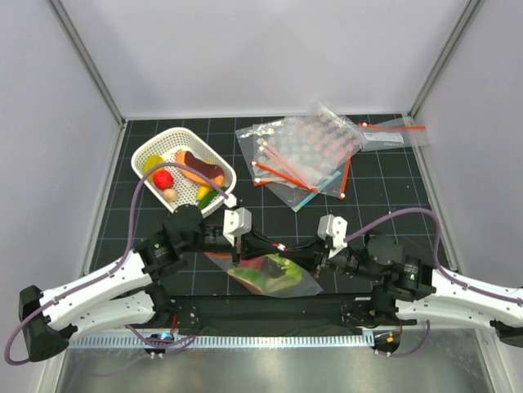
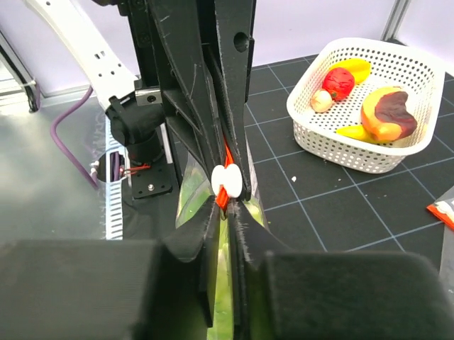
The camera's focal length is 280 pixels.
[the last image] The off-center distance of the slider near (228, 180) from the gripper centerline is 3 millimetres to the right.
